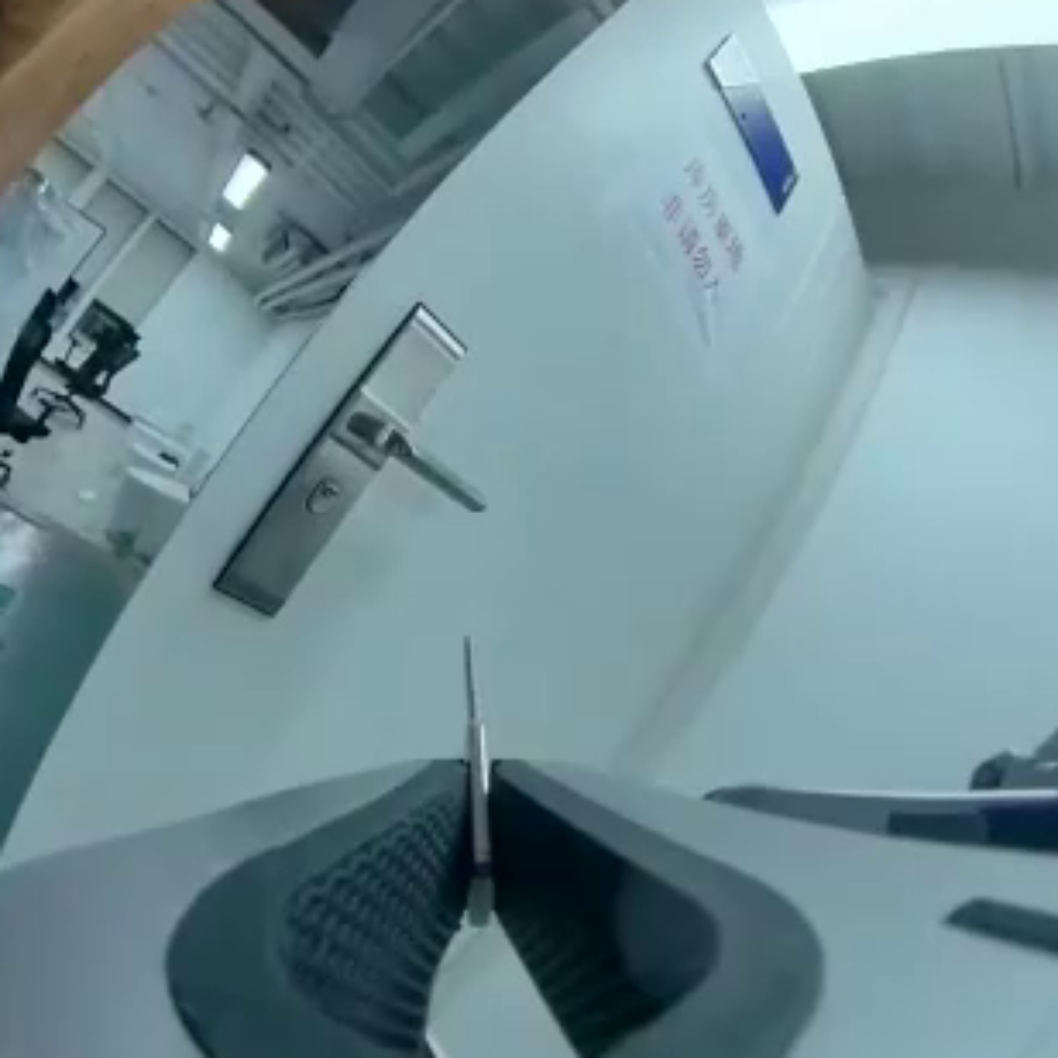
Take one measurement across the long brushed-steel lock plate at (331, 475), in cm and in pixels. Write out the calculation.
Real span ≈ 33.4 cm
Edge pixels: (242, 599), (441, 323)
Span in the image = √((441 − 242)² + (599 − 323)²) = 340 px
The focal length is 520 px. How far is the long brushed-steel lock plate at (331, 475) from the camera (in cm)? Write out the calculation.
Distance from the camera = focal length × real span / span in the image = 520 × 33.4 / 340 = 51.1 cm
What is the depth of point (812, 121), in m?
0.73
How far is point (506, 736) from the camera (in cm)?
71.8
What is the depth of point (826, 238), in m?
0.83
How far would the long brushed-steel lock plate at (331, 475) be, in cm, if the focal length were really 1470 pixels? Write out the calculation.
Distance from the camera = focal length × real span / span in the image = 1470 × 33.4 / 340 = 144.4 cm
